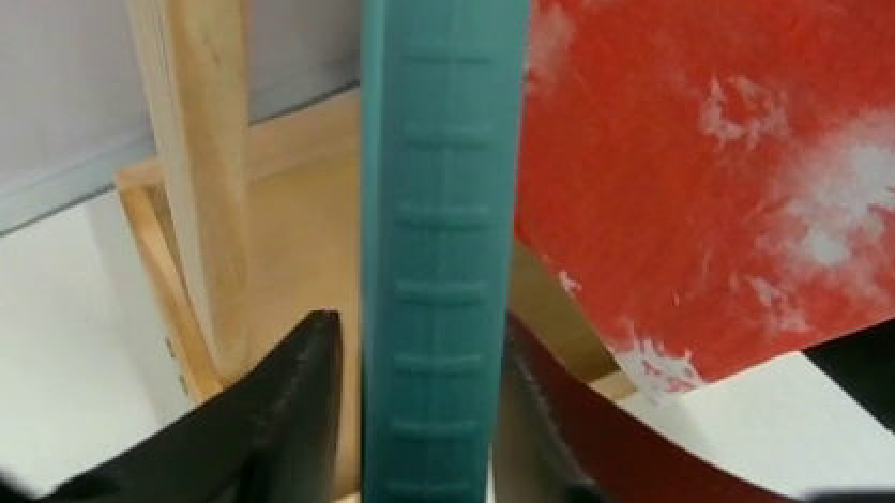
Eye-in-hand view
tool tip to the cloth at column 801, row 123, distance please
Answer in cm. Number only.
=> 16.7
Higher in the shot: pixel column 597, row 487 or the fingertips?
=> the fingertips
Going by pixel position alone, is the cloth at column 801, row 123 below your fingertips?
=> no
